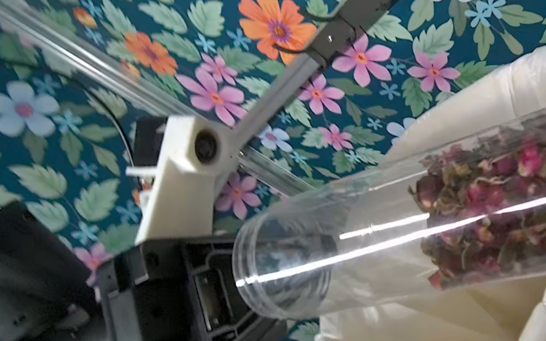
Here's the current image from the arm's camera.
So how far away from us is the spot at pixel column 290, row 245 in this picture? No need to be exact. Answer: Roughly 181 millimetres
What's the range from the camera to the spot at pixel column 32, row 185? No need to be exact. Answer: Roughly 797 millimetres
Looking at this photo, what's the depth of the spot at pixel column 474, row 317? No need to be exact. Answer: Roughly 398 millimetres
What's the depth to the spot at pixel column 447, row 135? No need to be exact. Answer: Roughly 362 millimetres
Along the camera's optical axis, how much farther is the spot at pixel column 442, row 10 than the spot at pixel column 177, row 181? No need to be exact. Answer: Roughly 215 millimetres
